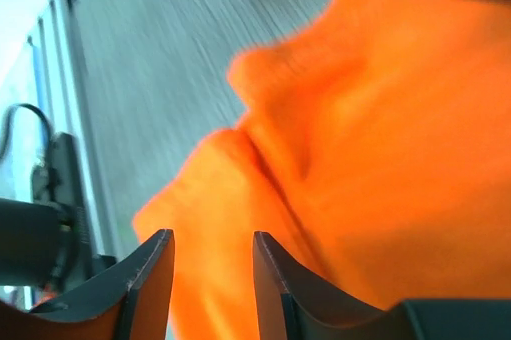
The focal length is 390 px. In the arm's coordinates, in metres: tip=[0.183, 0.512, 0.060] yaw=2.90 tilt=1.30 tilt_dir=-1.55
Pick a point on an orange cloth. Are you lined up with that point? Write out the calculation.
Orange cloth: pixel (380, 151)
Going straight down, the gripper lands at: (272, 254)
Gap right in the picture ≈ 0.055 m
Gap up in the picture ≈ 0.032 m
Picture right, in the arm's axes = (cos(yaw), sin(yaw)) = (cos(2.90), sin(2.90)) = (-0.971, 0.239)
Picture up, in the arm's axes = (-sin(yaw), cos(yaw)) = (-0.239, -0.971)
Move = gap right · picture right + gap up · picture up = 0.055 · (-0.971, 0.239) + 0.032 · (-0.239, -0.971) = (-0.061, -0.018) m
Goal = tip + move = (0.183, 0.512) + (-0.061, -0.018) = (0.122, 0.494) m
Distance to move = √((-0.061)² + (-0.018)²) = 0.064 m
Lined up (within 0.02 m)? 0.064 ≥ 0.02, so no
